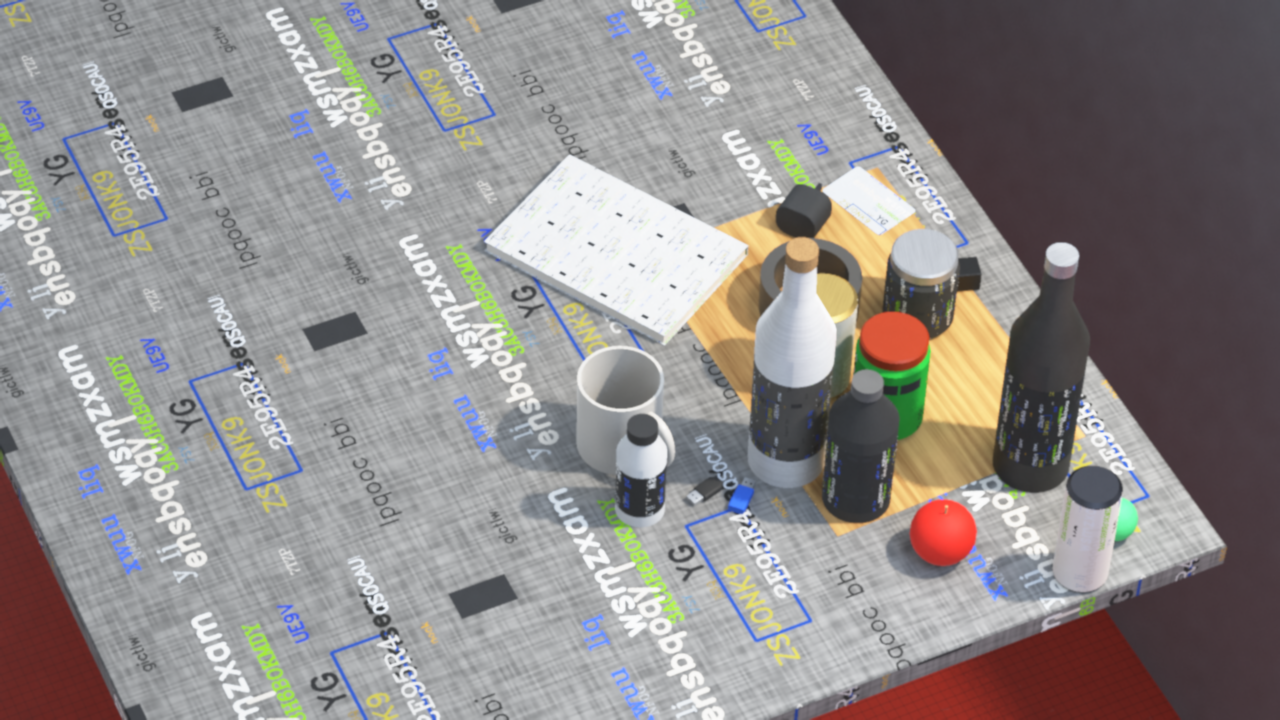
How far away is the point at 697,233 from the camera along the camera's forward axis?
3976mm

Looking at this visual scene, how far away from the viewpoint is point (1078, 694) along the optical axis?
479.4 centimetres

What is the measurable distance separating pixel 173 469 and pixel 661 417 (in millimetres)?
478

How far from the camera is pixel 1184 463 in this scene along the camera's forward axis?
4528mm

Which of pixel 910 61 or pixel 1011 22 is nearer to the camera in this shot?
pixel 1011 22

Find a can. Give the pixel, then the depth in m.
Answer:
(1087, 528), 3.621 m

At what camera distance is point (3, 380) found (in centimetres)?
384.5

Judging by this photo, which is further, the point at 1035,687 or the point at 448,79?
the point at 1035,687

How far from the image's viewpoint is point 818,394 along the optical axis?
3682 millimetres

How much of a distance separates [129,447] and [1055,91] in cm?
129.6

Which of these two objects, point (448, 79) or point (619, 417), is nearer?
point (619, 417)

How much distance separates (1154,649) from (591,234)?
116.5 centimetres

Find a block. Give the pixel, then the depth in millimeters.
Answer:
(969,274), 3933 millimeters

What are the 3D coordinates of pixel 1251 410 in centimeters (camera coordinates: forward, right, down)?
(432.1, 68.2, 5.6)

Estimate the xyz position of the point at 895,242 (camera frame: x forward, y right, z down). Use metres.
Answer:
(3.863, 0.255, -0.117)

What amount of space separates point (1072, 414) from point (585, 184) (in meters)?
0.611

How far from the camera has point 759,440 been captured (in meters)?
3.742

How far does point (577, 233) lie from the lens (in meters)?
3.972

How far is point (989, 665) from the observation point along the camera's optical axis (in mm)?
4821
